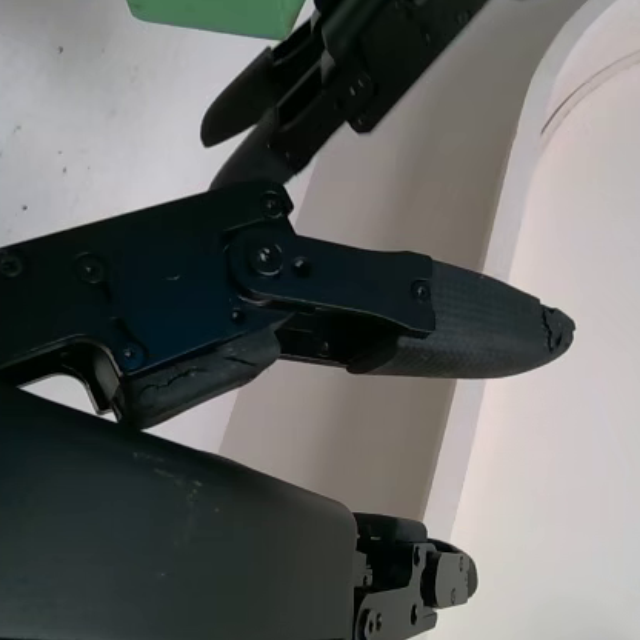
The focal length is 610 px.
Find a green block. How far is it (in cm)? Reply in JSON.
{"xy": [260, 11], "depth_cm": 16.6}
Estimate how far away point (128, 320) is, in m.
0.07
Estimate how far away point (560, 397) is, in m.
0.69
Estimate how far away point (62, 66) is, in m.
0.28
